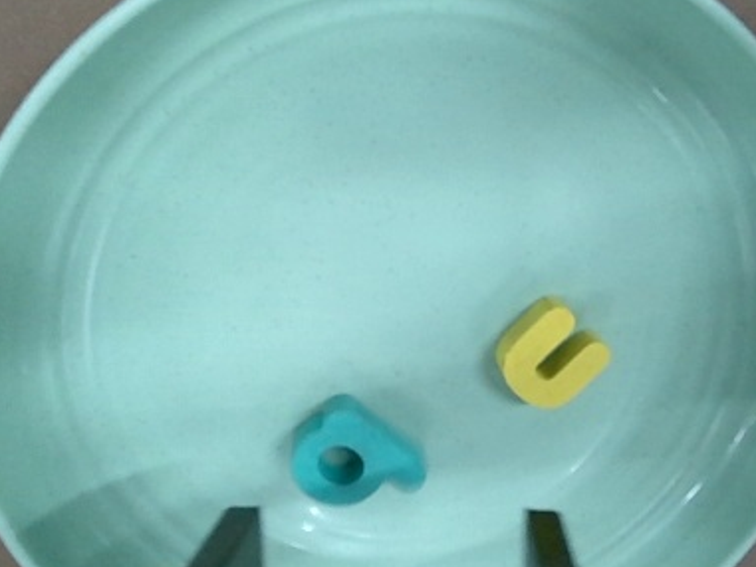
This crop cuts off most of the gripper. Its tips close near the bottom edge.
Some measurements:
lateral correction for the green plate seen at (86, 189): left
